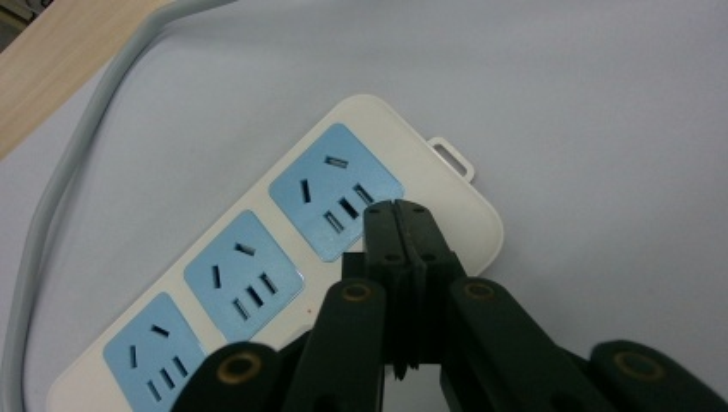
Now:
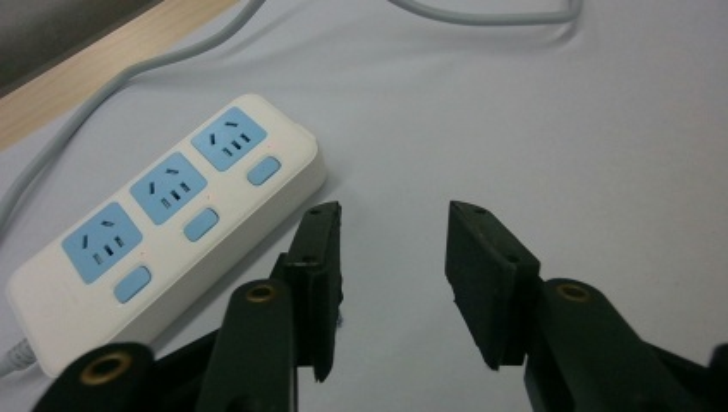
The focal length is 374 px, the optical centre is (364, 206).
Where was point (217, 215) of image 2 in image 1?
hidden
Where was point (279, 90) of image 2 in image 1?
[398, 56]
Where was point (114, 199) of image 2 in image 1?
[163, 288]
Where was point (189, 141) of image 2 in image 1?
[267, 190]
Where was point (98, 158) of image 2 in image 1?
[136, 168]
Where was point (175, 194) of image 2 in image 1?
[255, 295]
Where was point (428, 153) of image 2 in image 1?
[694, 214]
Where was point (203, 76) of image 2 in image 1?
[269, 23]
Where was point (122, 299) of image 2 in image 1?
out of view
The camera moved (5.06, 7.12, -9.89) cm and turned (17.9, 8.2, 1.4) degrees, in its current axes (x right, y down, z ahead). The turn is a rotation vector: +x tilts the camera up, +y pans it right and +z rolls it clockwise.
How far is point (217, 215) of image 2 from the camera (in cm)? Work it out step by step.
Same point in image 1: hidden, so can't triangulate
Depth by eye ≈ 19.1 cm
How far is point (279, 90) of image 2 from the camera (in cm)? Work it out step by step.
Same point in image 1: (398, 56)
Lens distortion: small
Without the rotation = (398, 56) rotated by (-17.9, -8.2, -1.4) degrees = (341, 180)
Shift in y = 180 - 90 = 90 px
Pixels from centre = 180 - 206 = -26 px
Depth = (focal length × move down - pixels from centre × move ahead) / shift = (374 × 7.12 - (-26) × (-9.89)) / 90 = (2662.88 - 257.14) / 90 = 2405.74 / 90 = 26.7 cm
